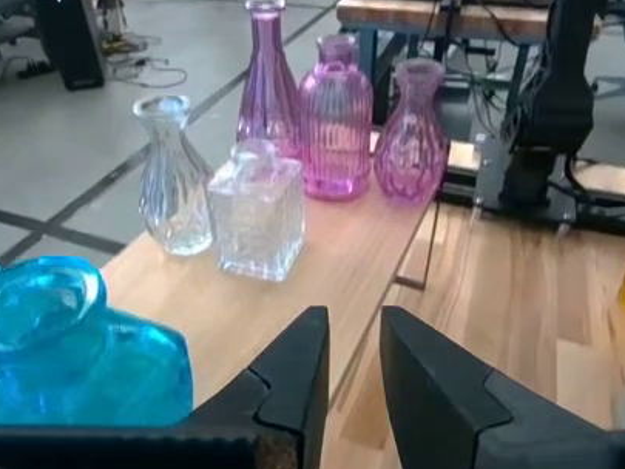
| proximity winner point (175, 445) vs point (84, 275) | Point (175, 445). |
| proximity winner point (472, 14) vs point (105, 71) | Point (472, 14). |
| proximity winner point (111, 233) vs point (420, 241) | Point (420, 241). |
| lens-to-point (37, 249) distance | 1.96 m. |
